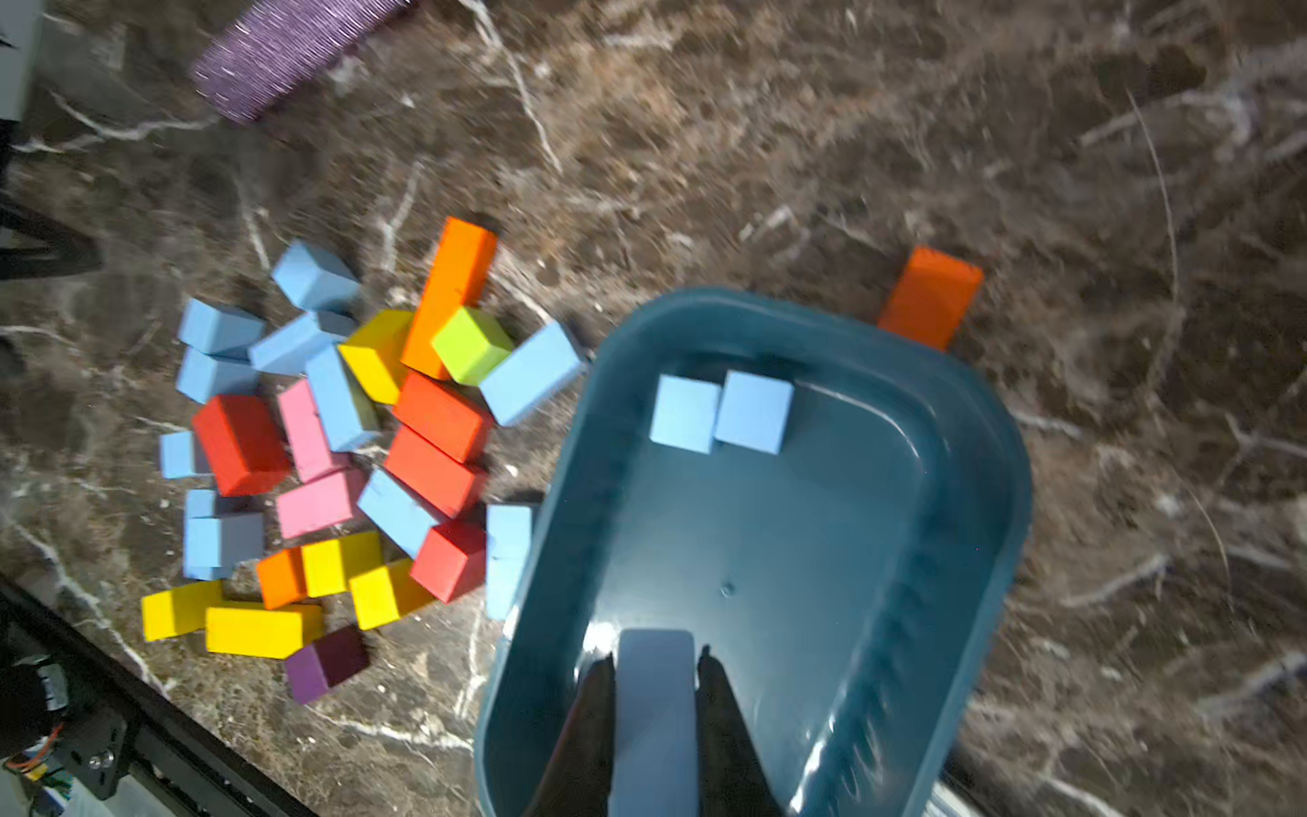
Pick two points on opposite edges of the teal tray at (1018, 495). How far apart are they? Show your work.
Physical size ≈ 16.8 cm
Edge pixels: (537, 527), (980, 664)
Size in the image = √((980 − 537)² + (664 − 527)²) = 464 px
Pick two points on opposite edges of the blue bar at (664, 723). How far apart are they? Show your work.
Physical size ≈ 1.2 cm
Edge pixels: (615, 723), (696, 723)
Size in the image = 696 − 615 = 81 px
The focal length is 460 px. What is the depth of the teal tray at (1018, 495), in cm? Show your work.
Depth = focal length × physical size / size in the image = 460 × 16.8 / 464 = 16.7 cm
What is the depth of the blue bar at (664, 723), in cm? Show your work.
Depth = focal length × physical size / size in the image = 460 × 1.2 / 81 = 6.8 cm
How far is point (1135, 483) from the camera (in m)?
0.19
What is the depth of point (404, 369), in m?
0.29
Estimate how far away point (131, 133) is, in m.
0.38
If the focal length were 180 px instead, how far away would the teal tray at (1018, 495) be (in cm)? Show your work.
Depth = focal length × physical size / size in the image = 180 × 16.8 / 464 = 6.5 cm
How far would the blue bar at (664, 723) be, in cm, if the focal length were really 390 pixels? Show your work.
Depth = focal length × physical size / size in the image = 390 × 1.2 / 81 = 5.8 cm
